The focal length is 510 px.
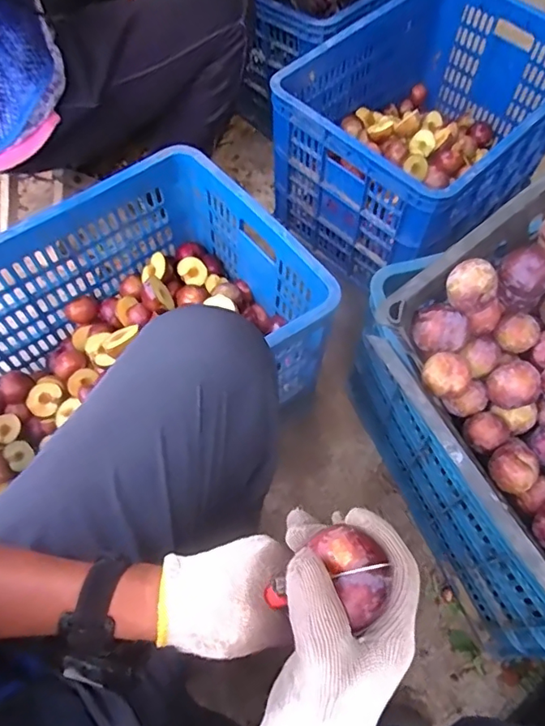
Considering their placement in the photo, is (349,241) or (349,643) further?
(349,241)

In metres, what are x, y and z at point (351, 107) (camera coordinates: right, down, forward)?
(0.162, -0.513, 1.070)

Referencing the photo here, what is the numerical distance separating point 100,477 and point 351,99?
3.066 feet

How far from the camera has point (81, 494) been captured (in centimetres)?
41.6

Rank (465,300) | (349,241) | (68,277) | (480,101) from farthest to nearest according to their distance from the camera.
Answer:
(480,101) → (349,241) → (68,277) → (465,300)

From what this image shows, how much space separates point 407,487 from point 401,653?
21.81 inches

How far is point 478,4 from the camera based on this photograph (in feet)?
3.393

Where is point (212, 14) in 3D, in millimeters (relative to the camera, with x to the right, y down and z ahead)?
(-87, -524, 825)

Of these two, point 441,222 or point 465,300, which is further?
point 441,222

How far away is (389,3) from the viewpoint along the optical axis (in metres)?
0.986

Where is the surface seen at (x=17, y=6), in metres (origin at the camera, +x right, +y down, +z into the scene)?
(-0.316, -0.443, 0.700)

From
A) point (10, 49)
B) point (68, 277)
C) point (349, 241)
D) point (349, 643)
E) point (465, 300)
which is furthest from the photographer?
point (349, 241)

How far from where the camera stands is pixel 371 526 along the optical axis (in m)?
0.322

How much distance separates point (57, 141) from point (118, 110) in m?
0.100

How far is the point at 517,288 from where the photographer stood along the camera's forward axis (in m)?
0.547

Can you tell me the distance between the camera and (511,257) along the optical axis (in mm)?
559

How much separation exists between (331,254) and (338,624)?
2.703ft

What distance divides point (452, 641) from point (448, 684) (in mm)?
61

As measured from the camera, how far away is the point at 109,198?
2.504 feet

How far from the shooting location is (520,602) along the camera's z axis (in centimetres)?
59.2

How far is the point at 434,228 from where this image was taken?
831 millimetres

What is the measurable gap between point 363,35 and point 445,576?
956 millimetres

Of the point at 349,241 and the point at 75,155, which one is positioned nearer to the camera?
the point at 75,155
